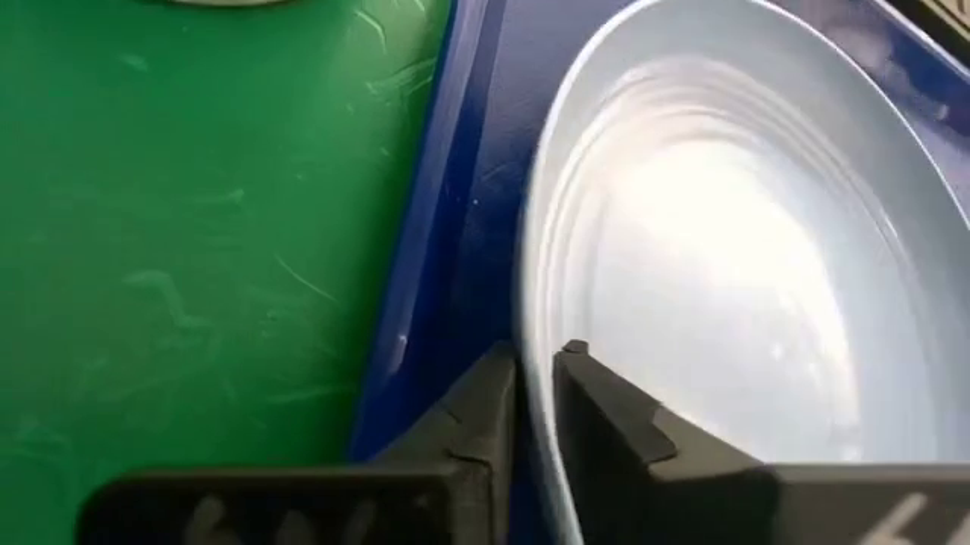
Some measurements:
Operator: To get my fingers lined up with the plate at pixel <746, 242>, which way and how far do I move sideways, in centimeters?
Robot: My estimate is 8.0 cm right.
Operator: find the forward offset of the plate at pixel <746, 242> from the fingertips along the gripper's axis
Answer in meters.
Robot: 0.070 m or so.
